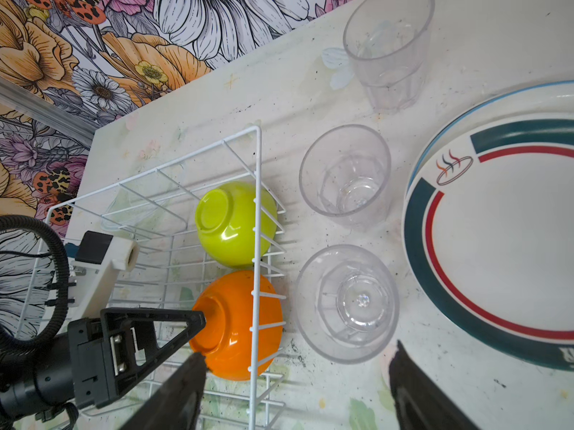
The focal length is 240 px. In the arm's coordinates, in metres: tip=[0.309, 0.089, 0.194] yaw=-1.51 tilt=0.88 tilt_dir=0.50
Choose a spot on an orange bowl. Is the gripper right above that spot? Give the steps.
Orange bowl: pixel (226, 300)
Where the gripper would land: (372, 330)
Error right in the picture ≈ -0.135 m
Error up in the picture ≈ 0.027 m
Picture right, in the arm's axes = (cos(yaw), sin(yaw)) = (cos(-1.51), sin(-1.51)) = (0.061, -0.998)
Picture up, in the arm's axes = (-sin(yaw), cos(yaw)) = (0.998, 0.061)
Move = error right * picture right + error up * picture up = -0.135 * (0.061, -0.998) + 0.027 * (0.998, 0.061) = (0.019, 0.136) m
Goal = tip + move = (0.309, 0.089) + (0.019, 0.136) = (0.328, 0.225) m
Distance to move = sqrt(0.019^2 + 0.136^2) = 0.137 m
Lined up (within 0.02 m)? 0.137 >= 0.02, so no
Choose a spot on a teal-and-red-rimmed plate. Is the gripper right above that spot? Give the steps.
Teal-and-red-rimmed plate: pixel (527, 202)
Where the gripper would land: (372, 330)
Error right in the picture ≈ 0.135 m
Error up in the picture ≈ 0.096 m
Picture right, in the arm's axes = (cos(yaw), sin(yaw)) = (cos(-1.51), sin(-1.51)) = (0.061, -0.998)
Picture up, in the arm's axes = (-sin(yaw), cos(yaw)) = (0.998, 0.061)
Move = error right * picture right + error up * picture up = 0.135 * (0.061, -0.998) + 0.096 * (0.998, 0.061) = (0.104, -0.129) m
Goal = tip + move = (0.309, 0.089) + (0.104, -0.129) = (0.413, -0.040) m
Distance to move = sqrt(0.104^2 + (-0.129)^2) = 0.166 m
Lined up (within 0.02 m)? 0.166 >= 0.02, so no
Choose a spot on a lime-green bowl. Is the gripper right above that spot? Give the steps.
Lime-green bowl: pixel (226, 209)
Where the gripper would land: (372, 330)
Error right in the picture ≈ -0.139 m
Error up in the picture ≈ 0.121 m
Picture right, in the arm's axes = (cos(yaw), sin(yaw)) = (cos(-1.51), sin(-1.51)) = (0.061, -0.998)
Picture up, in the arm's axes = (-sin(yaw), cos(yaw)) = (0.998, 0.061)
Move = error right * picture right + error up * picture up = -0.139 * (0.061, -0.998) + 0.121 * (0.998, 0.061) = (0.112, 0.146) m
Goal = tip + move = (0.309, 0.089) + (0.112, 0.146) = (0.421, 0.235) m
Distance to move = sqrt(0.112^2 + 0.146^2) = 0.184 m
Lined up (within 0.02 m)? 0.184 >= 0.02, so no
